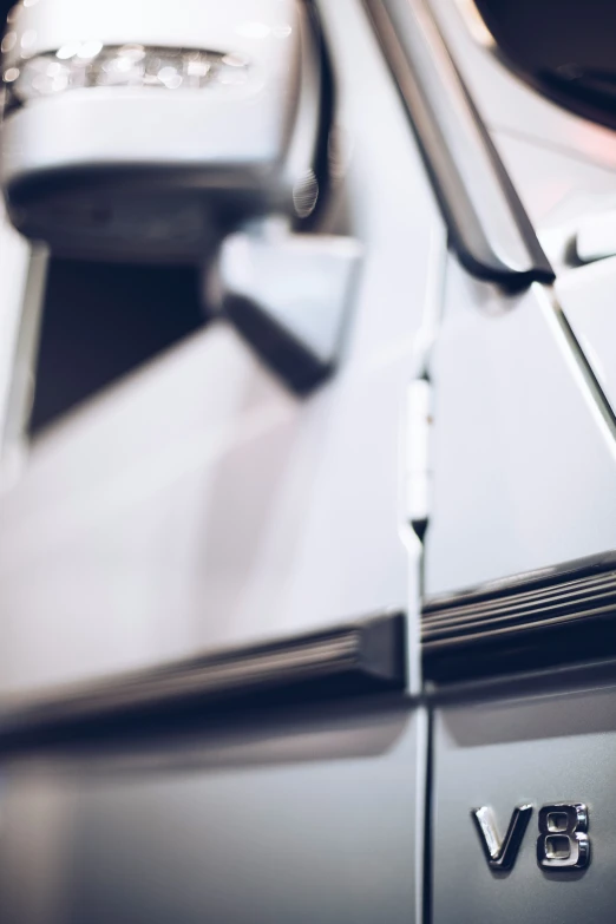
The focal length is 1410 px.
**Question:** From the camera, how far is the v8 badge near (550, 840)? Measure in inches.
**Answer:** 33.3

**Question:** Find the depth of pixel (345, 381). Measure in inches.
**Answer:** 43.9

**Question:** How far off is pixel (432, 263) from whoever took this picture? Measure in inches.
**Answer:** 41.8

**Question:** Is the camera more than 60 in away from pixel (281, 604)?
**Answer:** no

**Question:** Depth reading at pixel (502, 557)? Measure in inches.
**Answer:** 36.8

